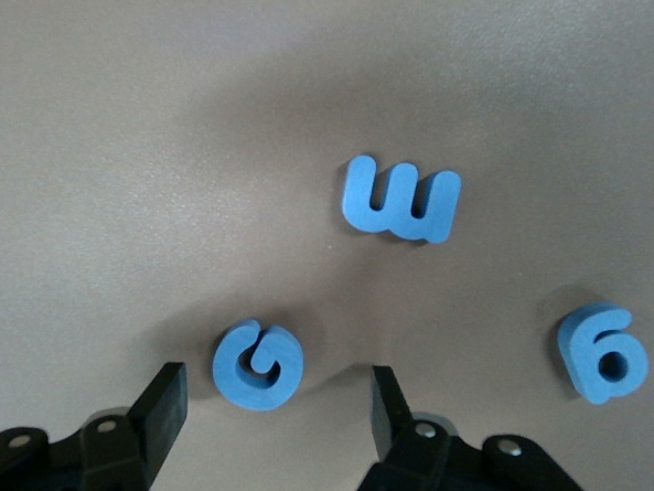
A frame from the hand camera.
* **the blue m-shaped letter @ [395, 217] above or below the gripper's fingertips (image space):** above
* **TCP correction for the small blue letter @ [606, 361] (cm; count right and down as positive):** [12.0, -1.7]
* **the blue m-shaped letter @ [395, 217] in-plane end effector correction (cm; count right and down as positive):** [4.0, -6.9]
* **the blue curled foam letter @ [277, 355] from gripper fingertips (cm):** 2.4
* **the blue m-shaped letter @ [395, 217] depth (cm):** 14.1
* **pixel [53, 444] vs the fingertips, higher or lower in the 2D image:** lower
